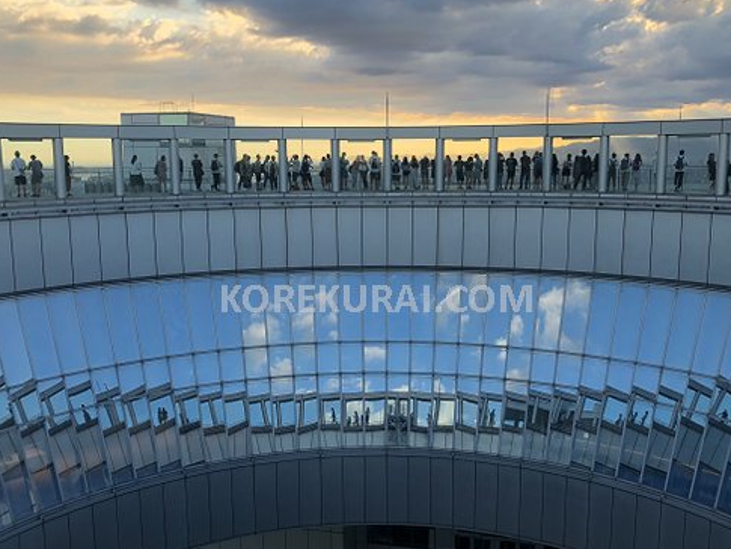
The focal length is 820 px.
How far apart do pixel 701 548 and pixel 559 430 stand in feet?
15.9

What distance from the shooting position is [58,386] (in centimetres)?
2089

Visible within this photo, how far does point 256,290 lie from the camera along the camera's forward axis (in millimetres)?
24792

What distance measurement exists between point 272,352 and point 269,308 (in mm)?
1316

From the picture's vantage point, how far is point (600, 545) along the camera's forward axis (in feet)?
71.5

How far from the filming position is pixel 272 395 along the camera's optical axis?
2430 cm

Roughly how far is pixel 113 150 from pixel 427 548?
1758 centimetres

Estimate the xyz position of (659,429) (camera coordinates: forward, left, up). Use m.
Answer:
(21.69, -7.81, -4.11)

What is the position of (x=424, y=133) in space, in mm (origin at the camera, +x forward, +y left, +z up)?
(26133, -1855, 4436)

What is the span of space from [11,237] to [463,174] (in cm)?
1327

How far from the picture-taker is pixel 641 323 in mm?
22761

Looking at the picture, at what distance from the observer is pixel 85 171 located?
2281cm

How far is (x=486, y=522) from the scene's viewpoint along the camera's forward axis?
23241 mm

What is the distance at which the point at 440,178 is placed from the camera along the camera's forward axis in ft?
84.8

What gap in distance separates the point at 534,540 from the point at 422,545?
26.2 feet

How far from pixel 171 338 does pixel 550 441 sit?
11135 mm

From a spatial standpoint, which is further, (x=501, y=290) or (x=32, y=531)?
(x=501, y=290)

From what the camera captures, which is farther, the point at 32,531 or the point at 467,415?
the point at 467,415

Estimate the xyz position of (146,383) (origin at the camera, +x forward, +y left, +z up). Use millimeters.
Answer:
(22613, 5996, -3001)

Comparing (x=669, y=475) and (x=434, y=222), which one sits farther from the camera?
(x=434, y=222)

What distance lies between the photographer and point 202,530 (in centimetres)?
2245
